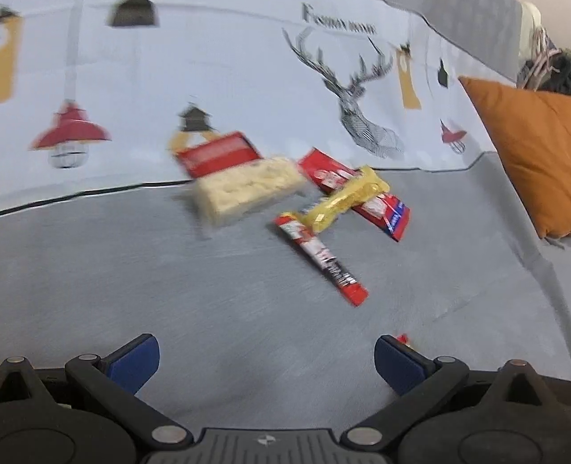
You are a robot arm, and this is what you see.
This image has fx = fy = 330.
In camera coordinates, pixel [93, 217] has a depth of 25.0 cm.
In camera coordinates, pixel [438, 178] has a depth of 48.4 cm.
In camera coordinates, pixel [160, 258] has a depth of 24.6 cm.
In camera coordinates, pixel [210, 325] has a depth of 22.3 cm.
In camera coordinates, pixel [107, 334] has a depth of 19.3 cm.
In camera coordinates, pixel [499, 340] has a depth of 30.0 cm.
